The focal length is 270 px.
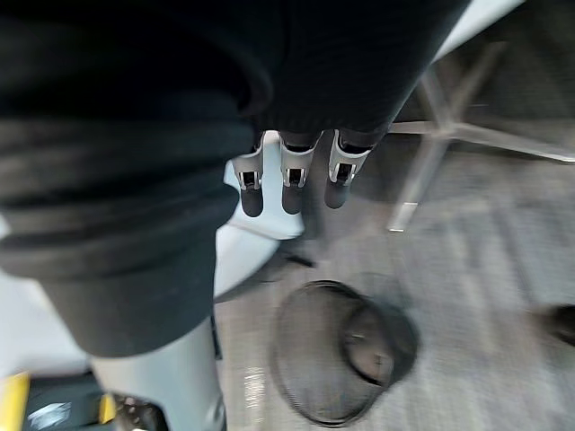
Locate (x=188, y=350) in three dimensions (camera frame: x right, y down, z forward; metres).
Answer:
(-0.021, 0.028, 0.062)

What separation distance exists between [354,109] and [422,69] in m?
0.017

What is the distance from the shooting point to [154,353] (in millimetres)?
58

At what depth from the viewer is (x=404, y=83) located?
0.065m

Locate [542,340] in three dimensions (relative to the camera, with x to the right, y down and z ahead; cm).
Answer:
(43.9, 19.1, 44.8)

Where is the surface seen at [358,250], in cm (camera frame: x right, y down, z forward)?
(20.4, 6.3, 71.4)

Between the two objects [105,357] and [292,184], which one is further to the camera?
[292,184]

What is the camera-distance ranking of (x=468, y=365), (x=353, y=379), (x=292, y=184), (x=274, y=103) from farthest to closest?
(x=353, y=379), (x=468, y=365), (x=292, y=184), (x=274, y=103)

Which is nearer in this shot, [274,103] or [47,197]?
[47,197]

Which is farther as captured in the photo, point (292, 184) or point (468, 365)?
point (468, 365)

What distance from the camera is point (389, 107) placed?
7.2cm

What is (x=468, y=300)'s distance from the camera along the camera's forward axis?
1.737 feet

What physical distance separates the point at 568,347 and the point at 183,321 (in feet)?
2.070

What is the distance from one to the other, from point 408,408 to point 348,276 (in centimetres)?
30.2

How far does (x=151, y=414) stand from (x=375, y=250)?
67.6 cm

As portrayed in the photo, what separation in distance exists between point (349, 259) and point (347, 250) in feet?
0.085

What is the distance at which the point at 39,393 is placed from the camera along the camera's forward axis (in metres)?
1.080

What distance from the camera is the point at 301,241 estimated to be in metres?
0.840

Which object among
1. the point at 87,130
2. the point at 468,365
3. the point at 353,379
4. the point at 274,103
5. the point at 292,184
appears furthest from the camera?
the point at 353,379

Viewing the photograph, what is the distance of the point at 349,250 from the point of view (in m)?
0.731

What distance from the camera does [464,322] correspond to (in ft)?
1.726

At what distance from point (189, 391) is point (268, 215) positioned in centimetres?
55.8

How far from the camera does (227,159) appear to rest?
2.26 inches
